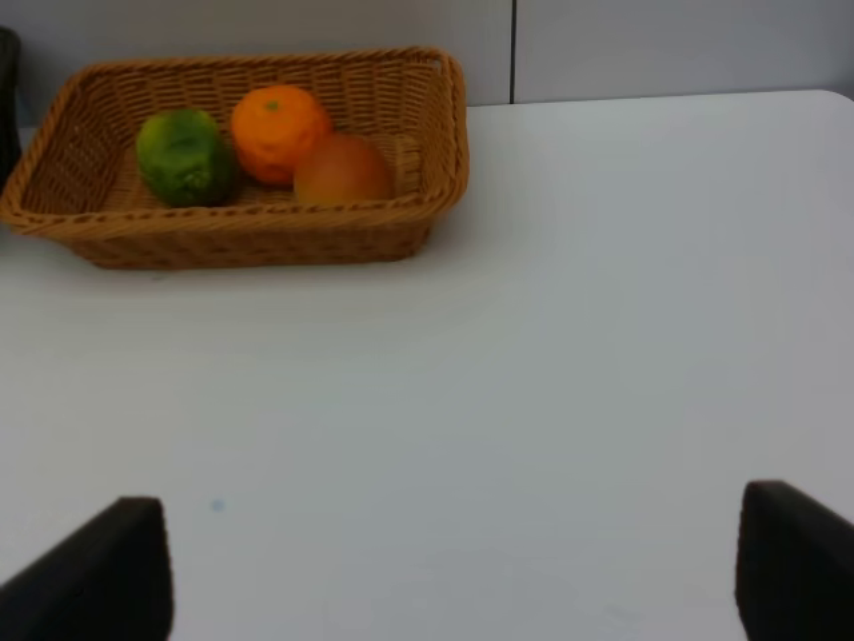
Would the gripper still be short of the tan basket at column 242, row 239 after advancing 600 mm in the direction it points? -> no
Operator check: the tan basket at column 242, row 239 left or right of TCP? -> Hmm, left.
